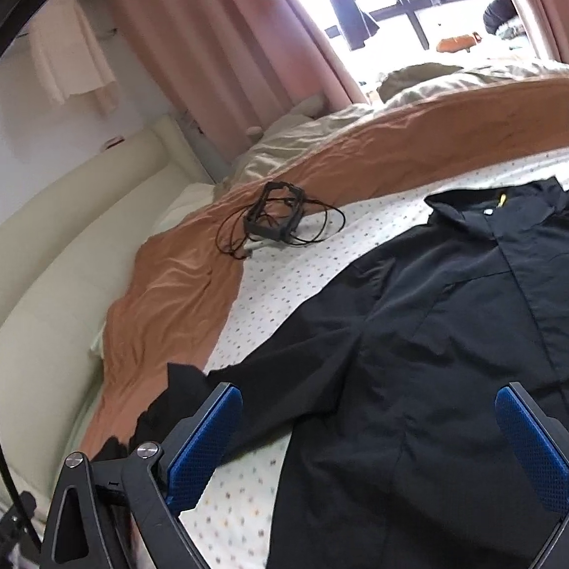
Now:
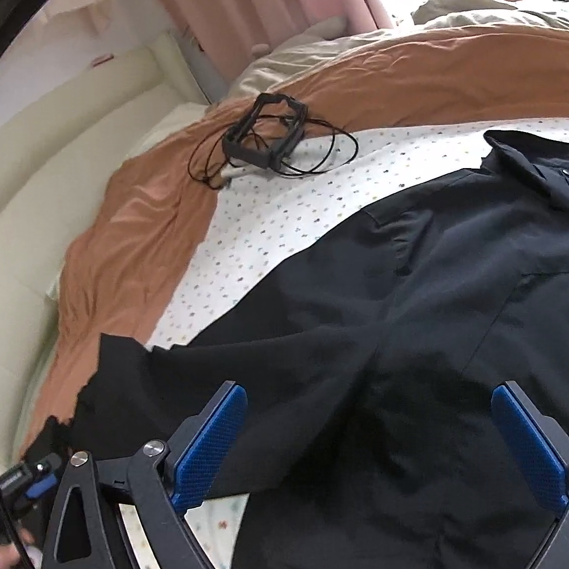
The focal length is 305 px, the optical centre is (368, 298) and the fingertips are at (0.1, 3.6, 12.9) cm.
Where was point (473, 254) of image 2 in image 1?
[418, 278]
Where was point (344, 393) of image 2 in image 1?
[342, 360]
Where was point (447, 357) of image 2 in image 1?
[399, 333]
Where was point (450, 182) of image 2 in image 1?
[406, 237]
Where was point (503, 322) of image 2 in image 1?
[434, 312]
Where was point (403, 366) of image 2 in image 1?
[375, 341]
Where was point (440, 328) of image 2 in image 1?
[394, 320]
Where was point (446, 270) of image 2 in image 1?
[401, 291]
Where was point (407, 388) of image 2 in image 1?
[378, 351]
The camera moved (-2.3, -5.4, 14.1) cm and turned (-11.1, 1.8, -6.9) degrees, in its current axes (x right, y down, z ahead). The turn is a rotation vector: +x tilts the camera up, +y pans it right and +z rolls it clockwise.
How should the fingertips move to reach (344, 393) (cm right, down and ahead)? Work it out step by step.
Same point in image 1: (342, 360)
Lens distortion: small
With the camera's turn undone = (342, 360) rotated by (11.1, -1.8, 6.9) degrees = (329, 296)
Parallax in y = 296 - 393 = -97 px
Pixels from centre = 296 - 298 = -2 px
Depth = (focal length * move down - pixels from centre * move ahead) / parallax = (305 * (-5.4) - (-2) * 14.1) / (-97) = (-1647 - (-28.2)) / (-97) = -1618.8 / (-97) = 16.7 cm
Right of the camera ~ -1.4 cm
Down from the camera ~ 5.4 cm
From the fingertips = (right, down, depth) - fingertips = (-1.4, 5.4, 16.7) - (0.1, 3.6, 12.9) = (-1.5, 1.8, 3.8) cm
Between the fingers? no
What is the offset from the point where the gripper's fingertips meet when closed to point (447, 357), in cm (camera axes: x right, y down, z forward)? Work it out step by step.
Same point in image 1: (399, 333)
Lens distortion: small
With the camera's turn undone = (399, 333) rotated by (11.1, -1.8, 6.9) degrees = (388, 277)
Parallax in y = 277 - 357 = -80 px
Pixels from centre = 277 - 298 = -21 px
Depth = (focal length * move down - pixels from centre * move ahead) / parallax = (305 * (-5.4) - (-21) * 14.1) / (-80) = (-1647 - (-296.1)) / (-80) = -1350.9 / (-80) = 16.9 cm
Right of the camera ~ 4.6 cm
Down from the camera ~ 3.4 cm
From the fingertips = (right, down, depth) - fingertips = (4.6, 3.4, 16.9) - (0.1, 3.6, 12.9) = (4.5, -0.2, 4.0) cm
Between the fingers? no
